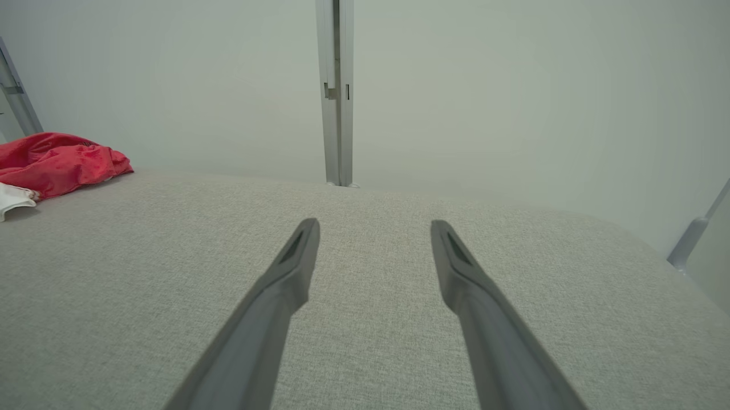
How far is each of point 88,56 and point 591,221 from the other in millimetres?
1237

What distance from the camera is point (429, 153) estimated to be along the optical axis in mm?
727

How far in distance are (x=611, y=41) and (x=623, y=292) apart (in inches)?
22.40

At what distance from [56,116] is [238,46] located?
2.316ft

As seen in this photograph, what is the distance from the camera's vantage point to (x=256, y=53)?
672 mm

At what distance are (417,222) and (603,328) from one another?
0.700ft

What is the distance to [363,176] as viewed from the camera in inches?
31.03

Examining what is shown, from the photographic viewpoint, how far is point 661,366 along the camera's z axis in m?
0.210

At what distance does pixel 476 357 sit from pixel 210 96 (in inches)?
34.20

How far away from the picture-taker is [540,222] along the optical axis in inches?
15.59

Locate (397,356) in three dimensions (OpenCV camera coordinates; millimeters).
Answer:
(24, 116, 212)

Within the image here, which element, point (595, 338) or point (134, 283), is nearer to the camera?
point (595, 338)

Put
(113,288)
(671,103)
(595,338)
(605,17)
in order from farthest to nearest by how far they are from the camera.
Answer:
(671,103) > (605,17) > (113,288) > (595,338)

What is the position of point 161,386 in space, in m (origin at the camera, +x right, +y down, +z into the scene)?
(-0.143, 0.128, 0.190)

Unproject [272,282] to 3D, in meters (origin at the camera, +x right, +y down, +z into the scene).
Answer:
(-0.026, 0.022, 0.079)

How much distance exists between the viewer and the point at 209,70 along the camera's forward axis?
2.323 feet

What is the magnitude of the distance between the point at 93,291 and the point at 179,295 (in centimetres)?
8.8

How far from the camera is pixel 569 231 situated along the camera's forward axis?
1.251 feet

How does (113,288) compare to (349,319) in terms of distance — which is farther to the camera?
(113,288)

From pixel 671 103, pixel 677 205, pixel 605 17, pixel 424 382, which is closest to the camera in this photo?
pixel 424 382

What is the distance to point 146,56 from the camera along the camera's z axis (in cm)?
71.5

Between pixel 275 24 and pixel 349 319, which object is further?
pixel 275 24

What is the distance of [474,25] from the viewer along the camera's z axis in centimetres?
58.4
